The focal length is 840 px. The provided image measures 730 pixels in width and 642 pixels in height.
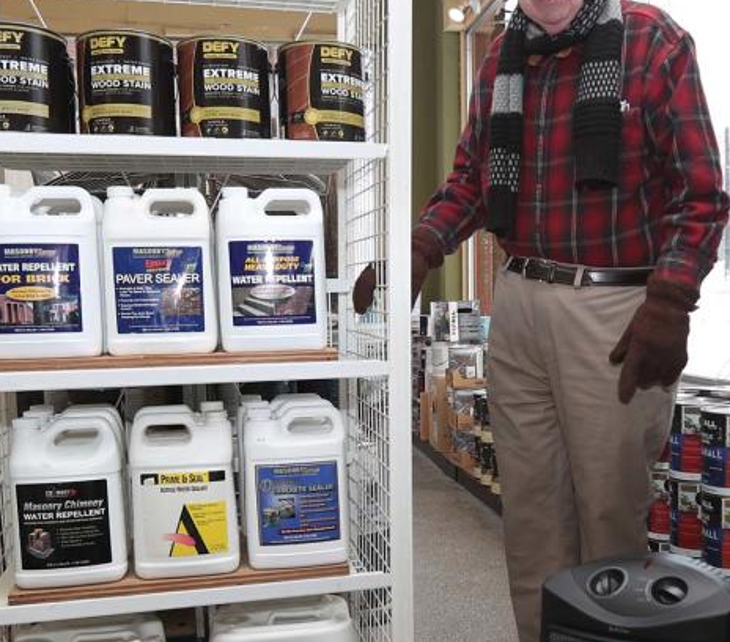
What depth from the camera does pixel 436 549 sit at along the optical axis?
3.53 metres

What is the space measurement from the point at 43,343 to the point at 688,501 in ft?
5.86

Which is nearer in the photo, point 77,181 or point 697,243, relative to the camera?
point 697,243

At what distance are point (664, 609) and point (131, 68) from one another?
1.29 m

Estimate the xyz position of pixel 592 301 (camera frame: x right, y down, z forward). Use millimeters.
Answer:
(484, -38, 1900)

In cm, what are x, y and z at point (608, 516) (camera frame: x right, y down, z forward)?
(53, 44, 191)

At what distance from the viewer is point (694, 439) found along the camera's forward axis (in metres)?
2.38

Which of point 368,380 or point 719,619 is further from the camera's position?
point 368,380

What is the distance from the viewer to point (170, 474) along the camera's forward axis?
159 cm

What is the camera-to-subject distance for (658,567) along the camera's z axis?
4.44 ft

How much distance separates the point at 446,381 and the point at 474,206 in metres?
2.91

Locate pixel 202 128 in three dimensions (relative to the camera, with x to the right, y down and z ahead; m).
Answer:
(-0.32, -0.38, 1.64)

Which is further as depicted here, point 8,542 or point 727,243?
point 727,243

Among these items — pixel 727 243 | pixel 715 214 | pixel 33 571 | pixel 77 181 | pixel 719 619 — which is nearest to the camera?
pixel 719 619

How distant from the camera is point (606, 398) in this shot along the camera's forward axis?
1.90 meters

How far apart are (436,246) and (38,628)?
1244mm

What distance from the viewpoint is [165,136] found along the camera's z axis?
163 cm

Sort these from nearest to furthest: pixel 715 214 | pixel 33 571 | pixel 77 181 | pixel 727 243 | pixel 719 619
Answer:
1. pixel 719 619
2. pixel 33 571
3. pixel 715 214
4. pixel 77 181
5. pixel 727 243

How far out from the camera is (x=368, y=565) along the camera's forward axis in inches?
75.6

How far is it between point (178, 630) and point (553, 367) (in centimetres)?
118

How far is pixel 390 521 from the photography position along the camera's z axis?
1.73 meters

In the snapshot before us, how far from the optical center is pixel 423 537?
3.70m

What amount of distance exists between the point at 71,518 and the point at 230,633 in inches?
15.6
